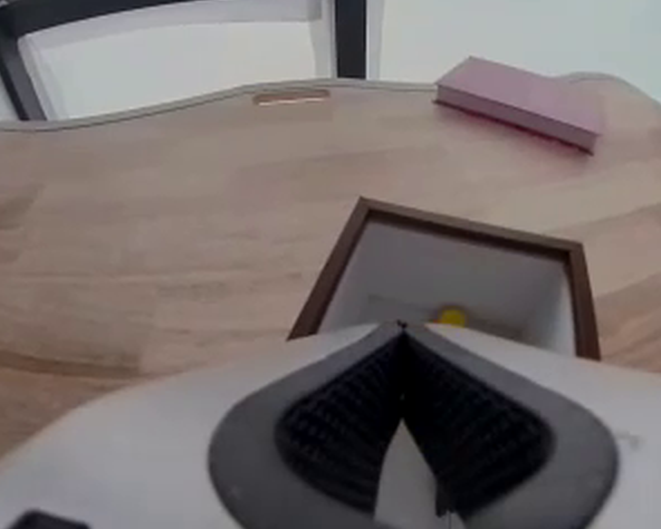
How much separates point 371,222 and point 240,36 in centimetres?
79.0

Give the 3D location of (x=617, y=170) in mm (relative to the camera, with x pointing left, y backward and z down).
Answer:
(-349, -312, -94)

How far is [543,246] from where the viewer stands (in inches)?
6.12

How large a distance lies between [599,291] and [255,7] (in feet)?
2.818

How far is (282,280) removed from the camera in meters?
0.276

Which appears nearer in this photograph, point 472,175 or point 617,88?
point 472,175

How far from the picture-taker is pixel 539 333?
0.589ft

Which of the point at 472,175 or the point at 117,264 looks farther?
the point at 472,175

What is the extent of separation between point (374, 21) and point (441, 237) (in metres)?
0.789

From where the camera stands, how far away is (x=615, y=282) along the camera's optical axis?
23.3 cm

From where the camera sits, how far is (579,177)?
1.027 ft

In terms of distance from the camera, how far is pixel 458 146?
0.363 m

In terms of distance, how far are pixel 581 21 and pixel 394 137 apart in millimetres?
975

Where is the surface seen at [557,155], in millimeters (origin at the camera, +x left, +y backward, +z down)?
(-276, -338, -121)

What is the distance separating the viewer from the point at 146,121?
1.478 feet

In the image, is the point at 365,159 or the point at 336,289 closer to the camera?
the point at 336,289

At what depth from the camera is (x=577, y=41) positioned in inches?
29.40

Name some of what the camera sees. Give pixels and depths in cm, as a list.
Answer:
- screwdriver [449, 313]: 22.3 cm
- container [441, 231]: 17.4 cm
